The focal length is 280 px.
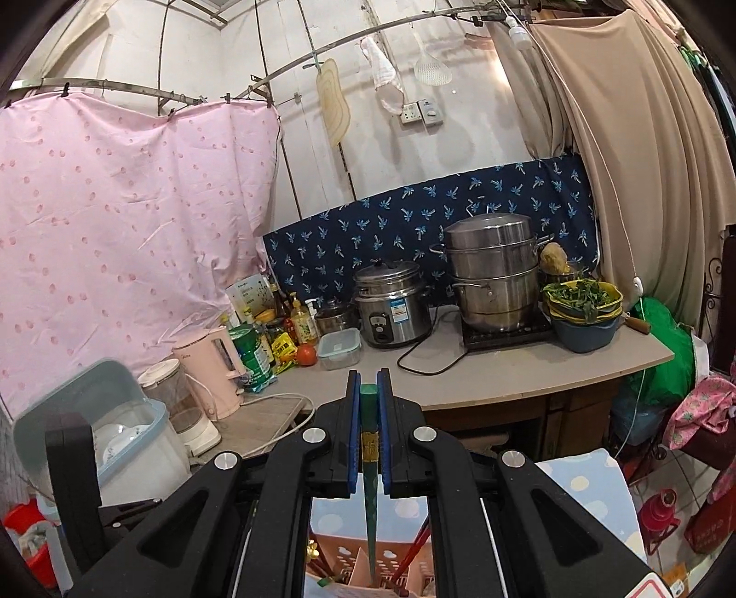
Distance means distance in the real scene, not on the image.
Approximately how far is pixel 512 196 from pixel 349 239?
2.267 feet

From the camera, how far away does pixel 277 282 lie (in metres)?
1.333

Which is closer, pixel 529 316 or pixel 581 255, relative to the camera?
pixel 529 316

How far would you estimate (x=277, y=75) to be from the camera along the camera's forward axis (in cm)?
91.4

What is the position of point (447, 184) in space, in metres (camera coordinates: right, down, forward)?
(0.297, -0.477, 0.989)

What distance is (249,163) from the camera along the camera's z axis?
107.1 cm

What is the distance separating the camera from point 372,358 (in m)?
0.943

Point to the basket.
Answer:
[349,559]

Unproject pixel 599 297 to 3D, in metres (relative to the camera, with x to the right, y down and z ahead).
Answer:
(0.584, -0.029, 0.552)

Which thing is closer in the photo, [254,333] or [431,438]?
[431,438]

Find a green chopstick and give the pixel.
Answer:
(370,442)

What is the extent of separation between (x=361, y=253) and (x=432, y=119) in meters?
0.666

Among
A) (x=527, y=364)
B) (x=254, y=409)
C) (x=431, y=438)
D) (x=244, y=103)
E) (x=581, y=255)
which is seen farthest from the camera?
(x=244, y=103)

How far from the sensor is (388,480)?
63 millimetres

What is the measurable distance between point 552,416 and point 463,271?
53.6 cm

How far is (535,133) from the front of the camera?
0.858m

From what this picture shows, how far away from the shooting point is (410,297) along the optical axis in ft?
3.008

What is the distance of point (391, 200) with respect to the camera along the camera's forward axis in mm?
1067

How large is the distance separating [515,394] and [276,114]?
4.839 ft
